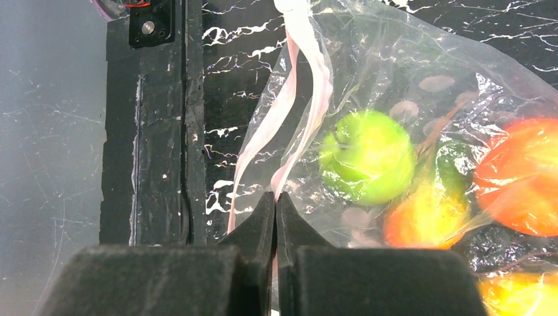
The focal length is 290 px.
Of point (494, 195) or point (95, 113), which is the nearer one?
point (494, 195)

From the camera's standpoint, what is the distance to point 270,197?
133mm

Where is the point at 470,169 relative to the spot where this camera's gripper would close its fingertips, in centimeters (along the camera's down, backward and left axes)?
(-1.2, -8.9, -16.3)

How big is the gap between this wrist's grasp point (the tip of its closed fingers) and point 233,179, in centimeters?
19.4

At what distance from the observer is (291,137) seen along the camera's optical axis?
0.329m

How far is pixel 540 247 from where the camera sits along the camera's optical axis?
0.223m

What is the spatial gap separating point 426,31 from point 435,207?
190 mm

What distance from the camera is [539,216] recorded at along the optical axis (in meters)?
0.209

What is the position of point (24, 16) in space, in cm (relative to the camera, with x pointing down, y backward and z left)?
(-24.4, -47.8, 43.1)

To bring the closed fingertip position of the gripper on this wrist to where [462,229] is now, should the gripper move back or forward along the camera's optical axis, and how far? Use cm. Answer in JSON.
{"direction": "forward", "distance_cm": 8.2}

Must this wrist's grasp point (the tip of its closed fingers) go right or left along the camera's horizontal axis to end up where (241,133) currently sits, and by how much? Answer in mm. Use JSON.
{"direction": "left", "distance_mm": 43}

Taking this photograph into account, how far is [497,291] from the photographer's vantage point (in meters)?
0.220

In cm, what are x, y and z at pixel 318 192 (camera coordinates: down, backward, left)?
(3.1, -27.7, -3.7)

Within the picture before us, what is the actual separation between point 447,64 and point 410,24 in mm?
65

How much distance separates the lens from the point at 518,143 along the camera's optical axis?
22.3 centimetres

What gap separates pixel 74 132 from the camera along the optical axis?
0.409 meters

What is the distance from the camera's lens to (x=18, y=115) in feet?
1.456

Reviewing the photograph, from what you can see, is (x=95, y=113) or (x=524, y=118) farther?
(x=95, y=113)

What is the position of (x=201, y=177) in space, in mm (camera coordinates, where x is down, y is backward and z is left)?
(20, -351, 96)

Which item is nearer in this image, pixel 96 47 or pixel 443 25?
pixel 443 25

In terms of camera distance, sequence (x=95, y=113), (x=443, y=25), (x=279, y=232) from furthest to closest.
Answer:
(x=95, y=113) > (x=443, y=25) > (x=279, y=232)

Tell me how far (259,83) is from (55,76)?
336 mm

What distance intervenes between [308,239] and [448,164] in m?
0.215

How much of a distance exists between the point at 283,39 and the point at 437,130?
0.675ft

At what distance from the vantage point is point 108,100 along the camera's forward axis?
402mm

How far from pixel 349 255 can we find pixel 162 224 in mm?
361

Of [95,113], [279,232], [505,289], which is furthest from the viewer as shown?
[95,113]
